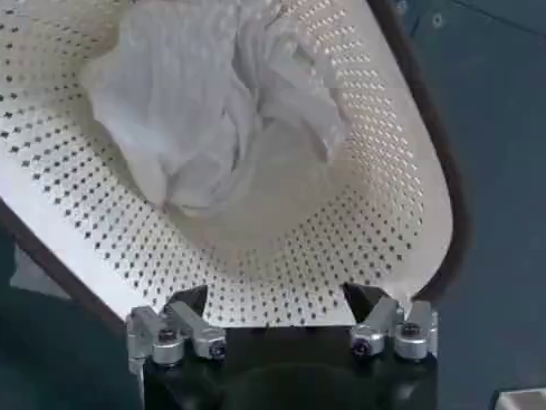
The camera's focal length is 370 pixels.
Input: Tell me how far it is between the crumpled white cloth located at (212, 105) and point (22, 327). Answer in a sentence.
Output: Taking depth into account, the crumpled white cloth located at (212, 105) and point (22, 327) are 38.5 centimeters apart.
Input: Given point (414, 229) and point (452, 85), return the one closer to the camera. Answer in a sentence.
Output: Comparing how far point (414, 229) and point (452, 85) are from the camera, the nearer is point (414, 229).
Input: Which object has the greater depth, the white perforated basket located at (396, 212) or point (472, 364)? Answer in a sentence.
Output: Checking the white perforated basket located at (396, 212) against point (472, 364), the farther from the camera turns out to be point (472, 364).
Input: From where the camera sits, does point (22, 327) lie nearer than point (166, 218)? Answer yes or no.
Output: No
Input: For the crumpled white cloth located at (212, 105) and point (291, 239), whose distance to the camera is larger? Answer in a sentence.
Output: Between point (291, 239) and the crumpled white cloth located at (212, 105), the one that lies farther from the camera is point (291, 239).
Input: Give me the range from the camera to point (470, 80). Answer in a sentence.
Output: The depth of point (470, 80) is 46.1 centimeters.
